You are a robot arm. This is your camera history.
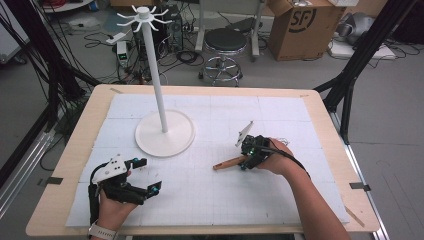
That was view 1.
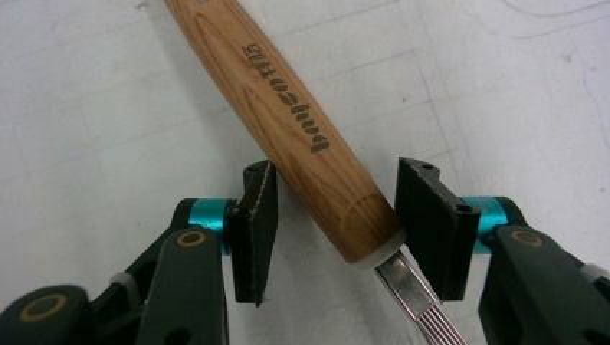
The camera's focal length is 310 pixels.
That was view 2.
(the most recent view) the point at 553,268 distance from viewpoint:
57mm
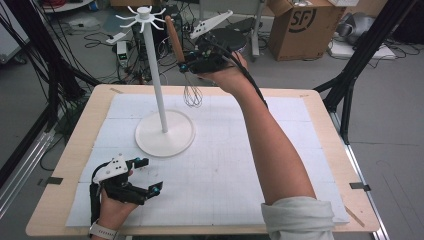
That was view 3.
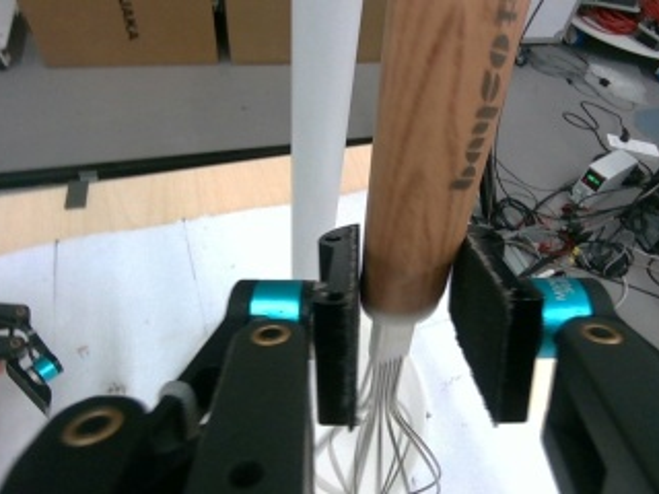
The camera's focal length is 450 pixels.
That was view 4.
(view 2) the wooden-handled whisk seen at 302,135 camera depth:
91mm
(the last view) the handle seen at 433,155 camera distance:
82mm
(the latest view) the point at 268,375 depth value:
62mm
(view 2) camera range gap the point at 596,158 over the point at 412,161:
30mm
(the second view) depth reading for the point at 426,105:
114mm
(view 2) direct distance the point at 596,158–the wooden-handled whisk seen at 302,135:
113mm
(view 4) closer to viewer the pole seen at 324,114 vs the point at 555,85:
the pole seen at 324,114
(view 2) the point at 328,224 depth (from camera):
95mm
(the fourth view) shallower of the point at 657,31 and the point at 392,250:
the point at 392,250
